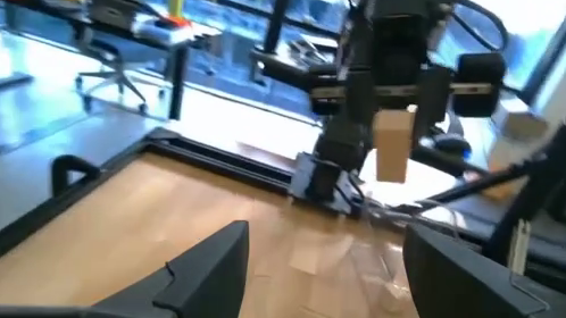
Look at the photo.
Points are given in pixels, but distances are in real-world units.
* **direct distance pixel (282, 237)–pixel (555, 214):** 351.8 centimeters.
* **pixel (282, 237) camera range:** 63.4 centimeters.
* **pixel (518, 192) depth estimate:** 67.4 centimeters.
* **camera range to pixel (138, 187):** 65.7 centimeters.
* **lens-to-pixel (185, 139) distance:** 82.5 centimeters.
* **distance pixel (241, 42) to pixel (185, 139):** 282.5 centimeters.
* **dist pixel (466, 167) to pixel (138, 187):** 84.6 centimeters.
